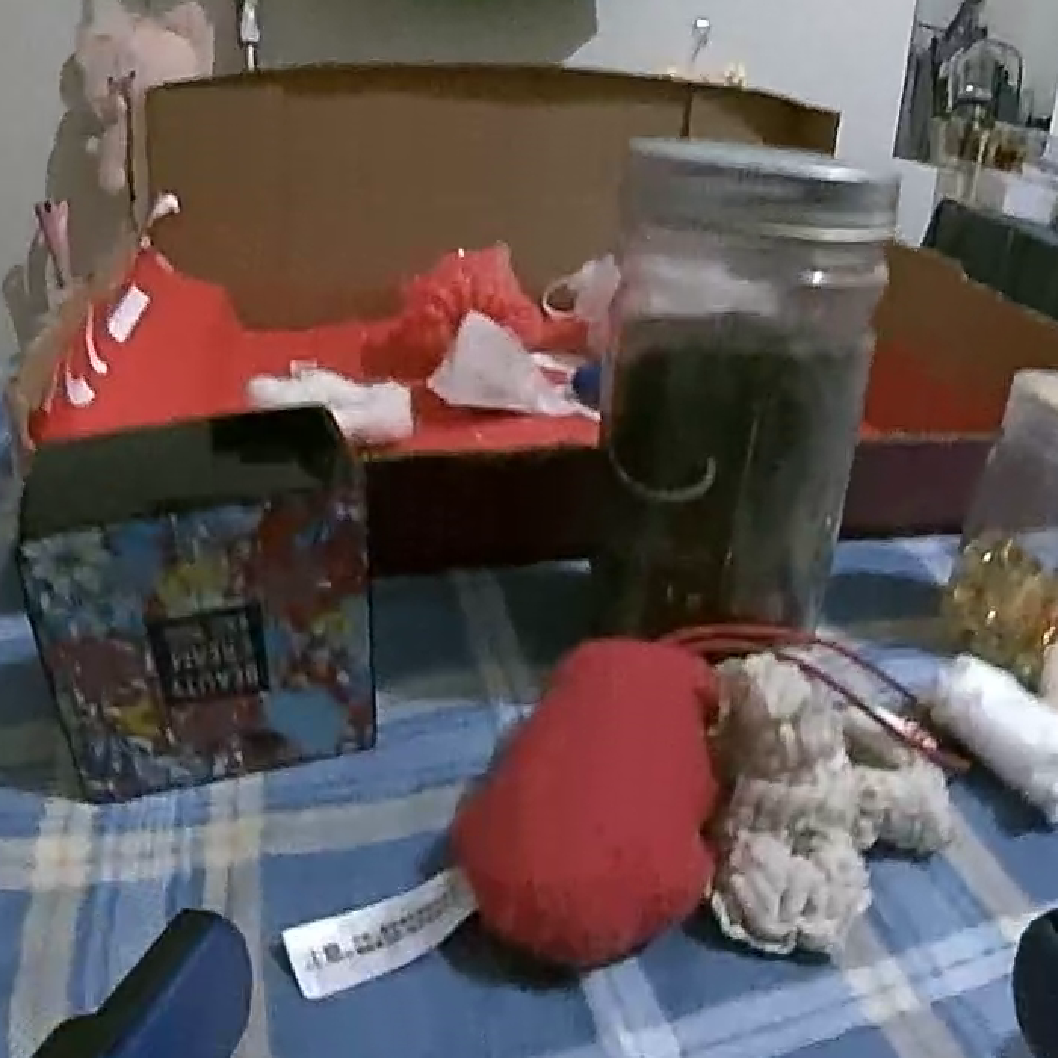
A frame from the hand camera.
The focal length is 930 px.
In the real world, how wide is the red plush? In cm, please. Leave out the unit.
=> 4.5
